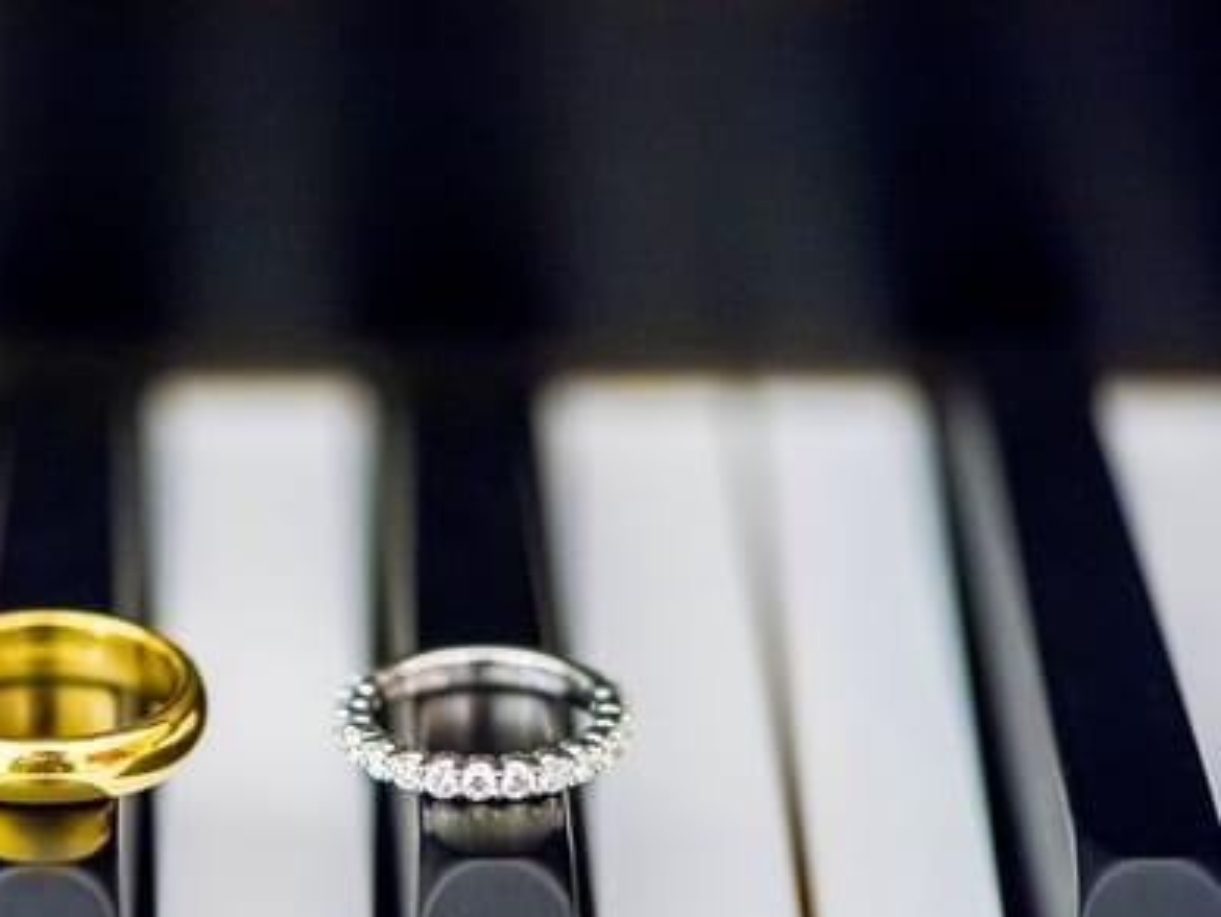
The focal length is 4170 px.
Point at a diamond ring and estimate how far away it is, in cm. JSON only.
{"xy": [483, 768], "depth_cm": 27.2}
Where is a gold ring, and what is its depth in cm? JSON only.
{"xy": [45, 708], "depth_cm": 29.4}
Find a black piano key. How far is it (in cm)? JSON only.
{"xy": [452, 859], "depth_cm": 26.8}
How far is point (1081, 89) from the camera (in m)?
0.296
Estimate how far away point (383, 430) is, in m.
0.321
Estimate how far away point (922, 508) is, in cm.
31.7
